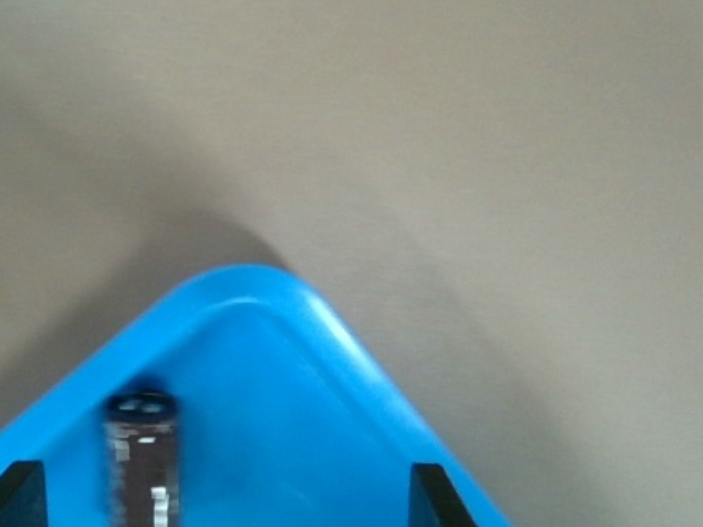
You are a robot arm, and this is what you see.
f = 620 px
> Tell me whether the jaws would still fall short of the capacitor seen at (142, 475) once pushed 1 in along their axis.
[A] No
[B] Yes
[B] Yes
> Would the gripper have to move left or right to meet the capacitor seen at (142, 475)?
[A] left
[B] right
[A] left
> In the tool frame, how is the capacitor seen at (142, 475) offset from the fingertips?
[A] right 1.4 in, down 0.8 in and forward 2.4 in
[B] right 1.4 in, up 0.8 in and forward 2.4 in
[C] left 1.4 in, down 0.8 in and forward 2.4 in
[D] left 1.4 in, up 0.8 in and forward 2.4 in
[C] left 1.4 in, down 0.8 in and forward 2.4 in
